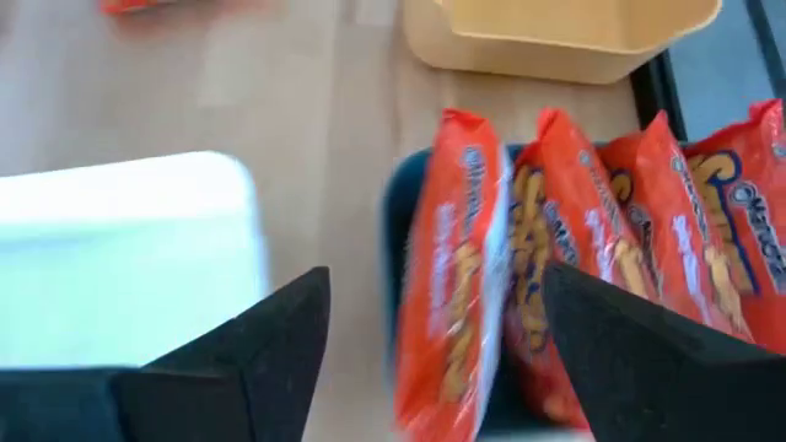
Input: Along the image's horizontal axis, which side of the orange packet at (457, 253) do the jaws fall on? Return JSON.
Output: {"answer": "left"}
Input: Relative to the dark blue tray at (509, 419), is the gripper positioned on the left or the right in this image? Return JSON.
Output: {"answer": "left"}
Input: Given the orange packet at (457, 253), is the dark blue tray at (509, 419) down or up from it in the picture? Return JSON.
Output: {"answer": "down"}
